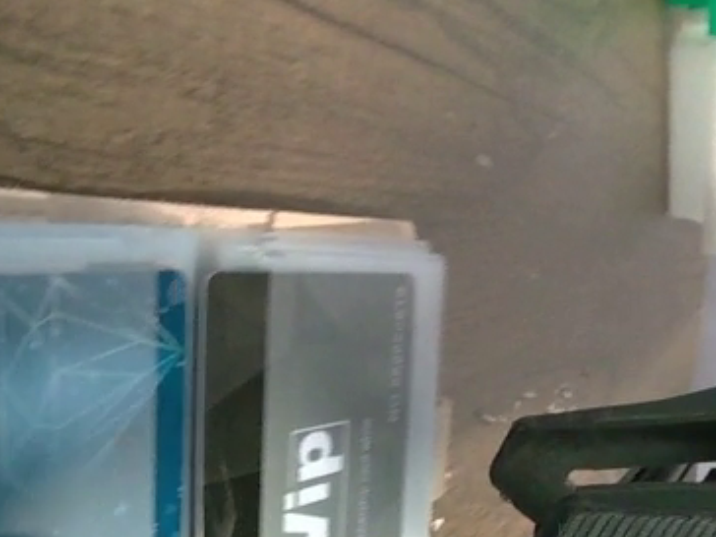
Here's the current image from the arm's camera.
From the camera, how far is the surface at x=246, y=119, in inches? Roughly 5.3 inches.
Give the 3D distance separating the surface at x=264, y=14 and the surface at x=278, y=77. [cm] They're about 1.1 centimetres apart.
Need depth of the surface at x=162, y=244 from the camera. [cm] Close to 10.6 centimetres.
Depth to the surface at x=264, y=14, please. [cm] Depth: 13.9 centimetres.
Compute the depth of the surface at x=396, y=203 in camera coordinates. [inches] Its depth is about 7.2 inches.
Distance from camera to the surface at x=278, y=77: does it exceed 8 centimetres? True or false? true
